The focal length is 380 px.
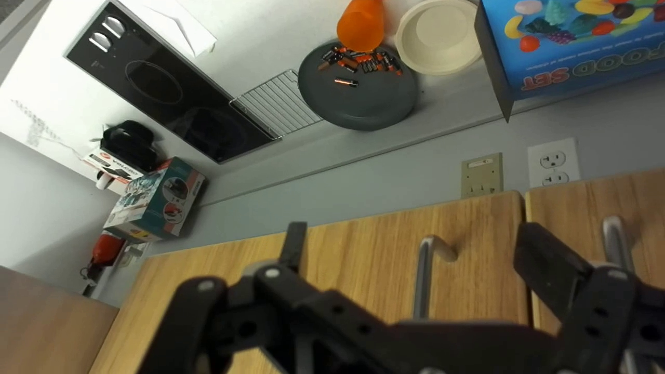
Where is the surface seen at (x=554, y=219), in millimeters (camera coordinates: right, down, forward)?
(109, 16, 189)

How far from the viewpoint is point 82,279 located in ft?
4.98

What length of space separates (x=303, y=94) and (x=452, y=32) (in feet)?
1.09

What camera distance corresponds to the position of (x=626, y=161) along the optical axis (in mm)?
534

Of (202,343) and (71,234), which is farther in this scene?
(71,234)

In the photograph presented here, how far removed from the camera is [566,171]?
1.897 feet

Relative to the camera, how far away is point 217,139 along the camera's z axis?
3.712 feet

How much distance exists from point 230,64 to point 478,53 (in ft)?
1.73

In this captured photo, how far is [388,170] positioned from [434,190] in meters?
0.14

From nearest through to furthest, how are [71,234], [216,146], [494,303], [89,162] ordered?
[494,303], [216,146], [89,162], [71,234]

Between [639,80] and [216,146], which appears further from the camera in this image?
[216,146]

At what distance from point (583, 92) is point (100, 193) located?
1.74 metres

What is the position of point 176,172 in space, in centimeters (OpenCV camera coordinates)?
(-52.2, -5.0, 126.3)

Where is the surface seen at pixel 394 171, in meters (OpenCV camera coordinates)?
(0.129, -0.034, 0.819)

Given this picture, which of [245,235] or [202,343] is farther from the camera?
[245,235]

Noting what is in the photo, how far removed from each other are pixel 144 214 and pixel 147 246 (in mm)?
324

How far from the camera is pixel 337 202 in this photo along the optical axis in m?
0.89

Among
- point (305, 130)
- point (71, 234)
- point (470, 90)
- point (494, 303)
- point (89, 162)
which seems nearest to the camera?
point (494, 303)

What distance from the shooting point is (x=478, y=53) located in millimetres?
688

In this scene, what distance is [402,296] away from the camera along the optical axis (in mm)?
218

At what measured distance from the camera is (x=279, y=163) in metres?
1.13

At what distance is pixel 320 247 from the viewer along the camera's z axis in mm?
284

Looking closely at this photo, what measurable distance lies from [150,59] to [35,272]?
1.07 meters
